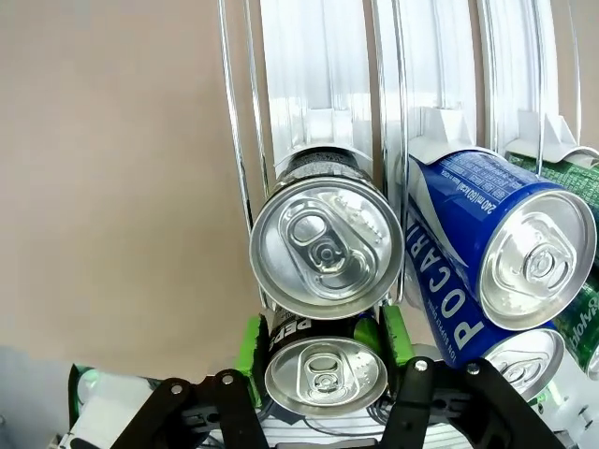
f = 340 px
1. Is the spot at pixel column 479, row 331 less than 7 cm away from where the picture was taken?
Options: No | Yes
No
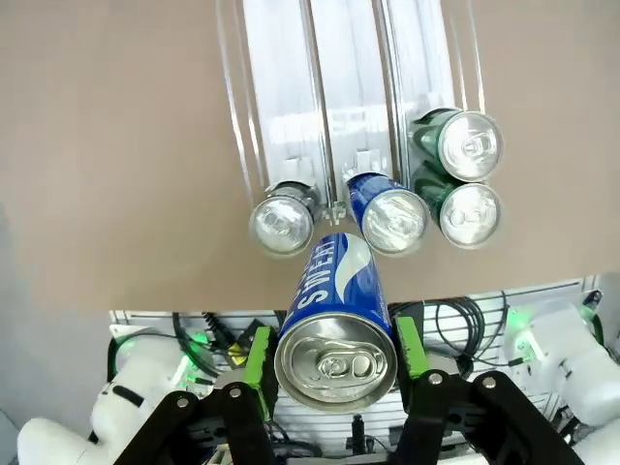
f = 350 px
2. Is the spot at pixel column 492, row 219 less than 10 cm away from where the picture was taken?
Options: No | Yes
No
